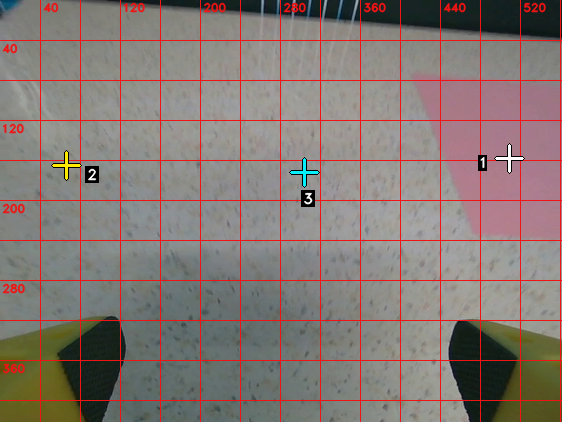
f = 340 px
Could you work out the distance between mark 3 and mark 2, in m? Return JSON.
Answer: {"value_m": 0.169}
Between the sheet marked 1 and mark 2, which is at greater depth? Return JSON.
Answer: {"value": "sheet marked 1"}
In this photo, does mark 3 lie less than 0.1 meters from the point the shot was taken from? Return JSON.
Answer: {"value": false}
